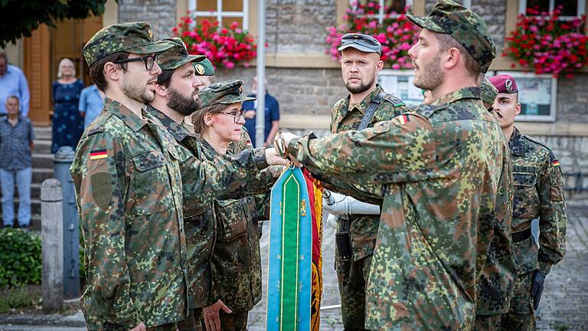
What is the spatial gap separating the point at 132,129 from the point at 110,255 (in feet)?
2.10

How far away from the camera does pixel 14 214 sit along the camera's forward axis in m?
11.8

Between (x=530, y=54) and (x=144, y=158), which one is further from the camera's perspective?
(x=530, y=54)

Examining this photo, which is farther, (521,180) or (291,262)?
(521,180)

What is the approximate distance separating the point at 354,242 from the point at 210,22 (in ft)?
34.1

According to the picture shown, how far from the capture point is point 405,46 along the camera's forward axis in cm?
1381

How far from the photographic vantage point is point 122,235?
3529 mm

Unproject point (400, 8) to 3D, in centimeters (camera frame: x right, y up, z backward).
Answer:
(198, 294, -1428)

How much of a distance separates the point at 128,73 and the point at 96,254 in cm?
95

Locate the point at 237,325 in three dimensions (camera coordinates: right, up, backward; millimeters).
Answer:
(-370, -1050, -5035)

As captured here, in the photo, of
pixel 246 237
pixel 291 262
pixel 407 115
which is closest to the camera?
pixel 407 115

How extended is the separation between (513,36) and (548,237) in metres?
9.57

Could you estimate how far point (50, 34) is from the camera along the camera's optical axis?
15367 mm

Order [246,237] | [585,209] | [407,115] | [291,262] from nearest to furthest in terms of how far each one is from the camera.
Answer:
[407,115], [291,262], [246,237], [585,209]

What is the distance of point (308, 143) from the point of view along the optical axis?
3.71 meters

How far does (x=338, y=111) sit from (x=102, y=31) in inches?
82.7

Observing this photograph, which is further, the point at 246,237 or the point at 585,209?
the point at 585,209

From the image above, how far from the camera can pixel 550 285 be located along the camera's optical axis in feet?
27.8

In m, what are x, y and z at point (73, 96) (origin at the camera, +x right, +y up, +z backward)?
(-3.65, 1.14, -12.69)

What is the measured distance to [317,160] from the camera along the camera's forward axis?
11.9ft

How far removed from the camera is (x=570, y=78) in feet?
45.7

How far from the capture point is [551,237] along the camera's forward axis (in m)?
4.99

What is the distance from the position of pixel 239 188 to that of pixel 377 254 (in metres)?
1.05
